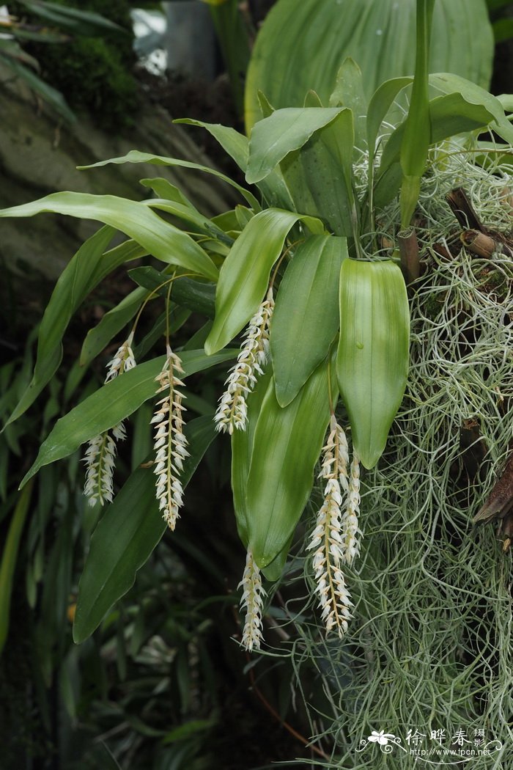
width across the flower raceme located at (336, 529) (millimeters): 30
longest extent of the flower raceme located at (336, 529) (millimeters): 139
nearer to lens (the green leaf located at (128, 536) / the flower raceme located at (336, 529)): flower raceme
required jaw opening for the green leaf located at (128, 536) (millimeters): 45
